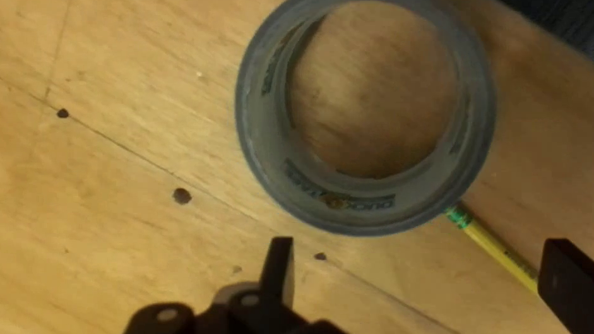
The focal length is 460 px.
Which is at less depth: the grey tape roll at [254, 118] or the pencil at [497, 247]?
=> The grey tape roll
